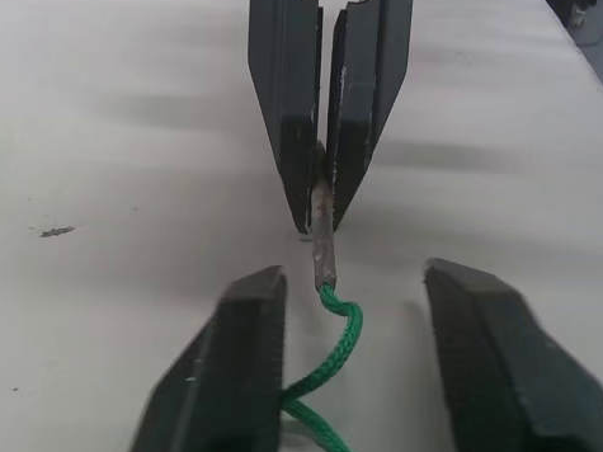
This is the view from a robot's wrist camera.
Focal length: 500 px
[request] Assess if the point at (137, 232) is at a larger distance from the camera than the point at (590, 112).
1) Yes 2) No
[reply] 2)
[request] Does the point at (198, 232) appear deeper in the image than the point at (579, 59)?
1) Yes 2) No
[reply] 2)
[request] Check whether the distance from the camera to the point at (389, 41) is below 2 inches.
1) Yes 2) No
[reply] 2)
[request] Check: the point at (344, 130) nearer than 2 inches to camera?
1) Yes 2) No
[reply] 2)
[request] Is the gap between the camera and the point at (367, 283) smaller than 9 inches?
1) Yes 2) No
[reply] 1)
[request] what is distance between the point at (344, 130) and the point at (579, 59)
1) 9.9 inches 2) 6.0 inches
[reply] 2)
